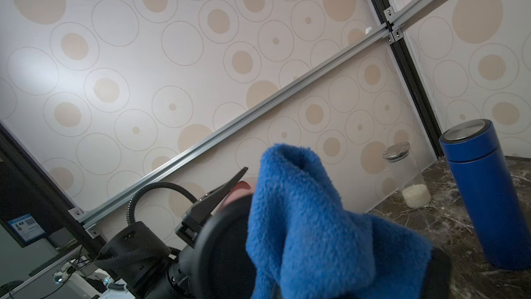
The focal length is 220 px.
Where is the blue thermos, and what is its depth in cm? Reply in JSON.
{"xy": [487, 196], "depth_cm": 30.7}
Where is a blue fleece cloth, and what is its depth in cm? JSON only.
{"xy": [307, 226], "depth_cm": 7.6}
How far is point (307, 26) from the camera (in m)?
0.641
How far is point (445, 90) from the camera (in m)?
0.643
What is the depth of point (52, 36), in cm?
52.5
